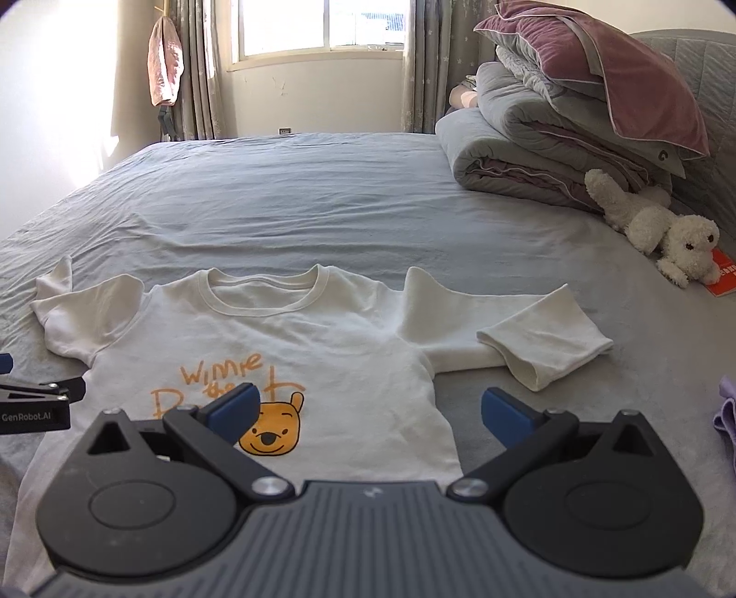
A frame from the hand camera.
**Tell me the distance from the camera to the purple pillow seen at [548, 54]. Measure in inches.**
around 16 inches

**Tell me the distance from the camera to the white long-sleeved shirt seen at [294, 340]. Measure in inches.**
around 12 inches

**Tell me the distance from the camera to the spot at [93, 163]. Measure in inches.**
around 59 inches

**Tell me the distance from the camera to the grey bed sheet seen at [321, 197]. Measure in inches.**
around 25 inches

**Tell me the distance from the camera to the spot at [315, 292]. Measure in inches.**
around 14 inches

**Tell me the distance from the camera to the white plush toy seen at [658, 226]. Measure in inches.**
around 18 inches

